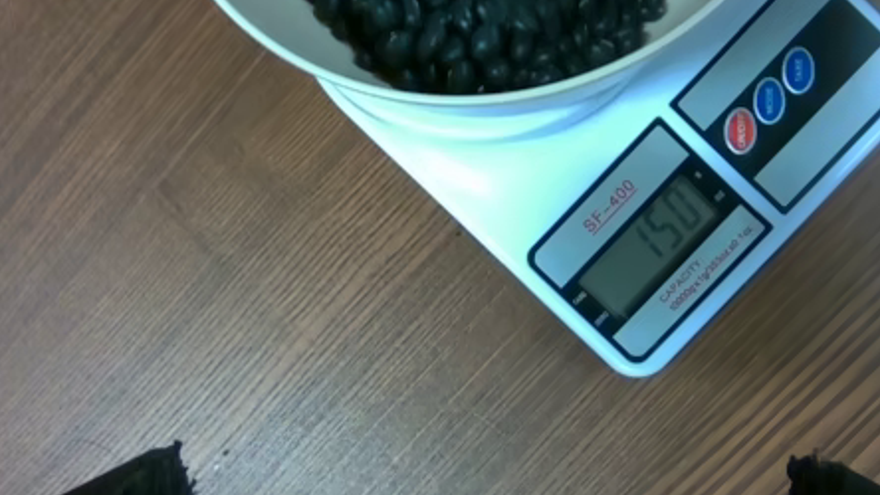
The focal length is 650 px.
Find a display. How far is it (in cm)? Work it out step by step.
Location: (672, 222)
Endpoints: (598, 300), (703, 195)
Size in pixels = √((703 - 598)² + (300 - 195)²) = 148 px
Actual size ≈ 5.1 cm
Distance = focal length × actual size / size in pixels = 650 × 5.1 / 148 = 22.4 cm
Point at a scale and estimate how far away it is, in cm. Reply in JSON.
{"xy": [633, 208], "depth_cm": 22.3}
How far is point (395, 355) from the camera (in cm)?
25.0
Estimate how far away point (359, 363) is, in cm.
25.1
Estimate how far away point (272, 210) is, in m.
0.258
